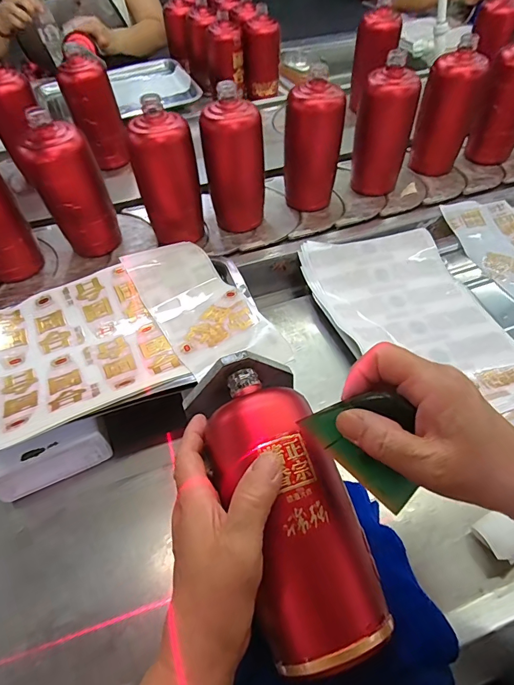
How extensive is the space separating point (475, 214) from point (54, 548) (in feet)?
2.251

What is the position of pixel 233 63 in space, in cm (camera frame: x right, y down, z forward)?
(-5.3, -62.6, 89.2)

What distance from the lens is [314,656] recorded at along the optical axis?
0.226 metres

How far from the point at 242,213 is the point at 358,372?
0.418m

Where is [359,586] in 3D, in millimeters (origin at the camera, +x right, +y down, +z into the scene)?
(62, 149, 242)

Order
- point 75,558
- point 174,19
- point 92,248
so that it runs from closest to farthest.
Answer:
point 75,558
point 92,248
point 174,19

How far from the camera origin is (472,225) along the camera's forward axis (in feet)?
1.970

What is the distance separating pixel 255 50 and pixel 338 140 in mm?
511

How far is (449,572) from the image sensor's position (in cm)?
33.3

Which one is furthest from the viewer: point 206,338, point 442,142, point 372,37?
point 372,37

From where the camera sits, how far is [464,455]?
203 mm

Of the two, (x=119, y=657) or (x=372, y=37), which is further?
(x=372, y=37)

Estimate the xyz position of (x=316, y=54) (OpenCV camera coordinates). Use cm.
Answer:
(18.1, -87.6, 120.8)

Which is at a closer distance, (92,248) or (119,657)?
(119,657)

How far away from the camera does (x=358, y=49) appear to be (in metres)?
0.813

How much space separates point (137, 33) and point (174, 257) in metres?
0.995

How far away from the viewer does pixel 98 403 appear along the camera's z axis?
0.364 meters

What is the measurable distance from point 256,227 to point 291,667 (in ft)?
1.759

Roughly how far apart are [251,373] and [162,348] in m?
0.147

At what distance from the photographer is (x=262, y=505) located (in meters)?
0.225

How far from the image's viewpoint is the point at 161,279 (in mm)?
498

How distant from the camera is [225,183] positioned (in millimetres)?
559
